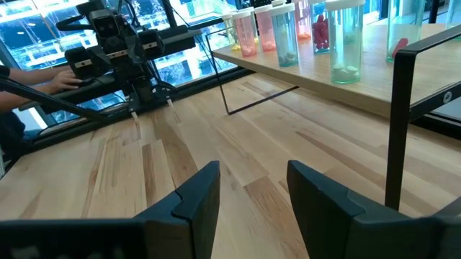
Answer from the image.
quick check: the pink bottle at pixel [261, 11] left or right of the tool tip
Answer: Confirmed: right.
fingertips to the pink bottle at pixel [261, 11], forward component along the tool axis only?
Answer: 270 mm.
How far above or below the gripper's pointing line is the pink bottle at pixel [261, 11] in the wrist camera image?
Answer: Moving 97 mm up aligns it.
